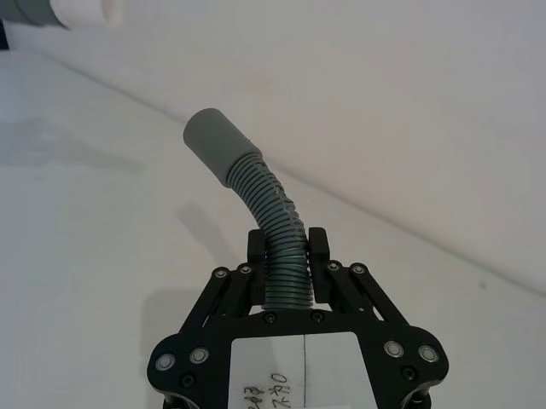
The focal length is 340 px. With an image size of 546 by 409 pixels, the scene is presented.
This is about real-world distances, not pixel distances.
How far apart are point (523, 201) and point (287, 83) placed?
27.7 cm

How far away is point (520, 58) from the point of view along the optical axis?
0.270 m

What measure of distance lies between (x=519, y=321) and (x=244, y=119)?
0.376 meters

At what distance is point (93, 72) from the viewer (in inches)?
19.37

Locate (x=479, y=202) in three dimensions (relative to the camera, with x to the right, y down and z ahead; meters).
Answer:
(0.219, -0.002, 0.356)

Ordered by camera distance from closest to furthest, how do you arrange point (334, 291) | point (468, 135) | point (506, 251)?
point (334, 291)
point (468, 135)
point (506, 251)

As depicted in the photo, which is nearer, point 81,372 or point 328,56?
point 81,372

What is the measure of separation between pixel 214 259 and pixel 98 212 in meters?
0.120

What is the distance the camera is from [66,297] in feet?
0.829

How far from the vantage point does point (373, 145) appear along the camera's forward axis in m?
0.370

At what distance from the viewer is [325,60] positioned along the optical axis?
0.341 m

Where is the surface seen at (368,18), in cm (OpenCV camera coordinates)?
(8.5, -16.9, 30.2)

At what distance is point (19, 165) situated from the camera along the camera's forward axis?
335 millimetres

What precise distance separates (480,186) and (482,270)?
0.097m

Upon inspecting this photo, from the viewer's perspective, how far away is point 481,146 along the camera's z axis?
1.054ft

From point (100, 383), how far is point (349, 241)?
250 mm

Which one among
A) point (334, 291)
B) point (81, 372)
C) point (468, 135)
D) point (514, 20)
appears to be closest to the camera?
point (334, 291)

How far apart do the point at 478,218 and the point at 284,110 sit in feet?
0.821

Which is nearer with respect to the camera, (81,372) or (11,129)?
(81,372)

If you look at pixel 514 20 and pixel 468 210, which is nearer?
pixel 514 20

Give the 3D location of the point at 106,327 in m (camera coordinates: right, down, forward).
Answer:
(-0.123, 0.090, 0.243)

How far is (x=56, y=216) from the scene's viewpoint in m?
0.302

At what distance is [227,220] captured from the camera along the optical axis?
1.119 feet
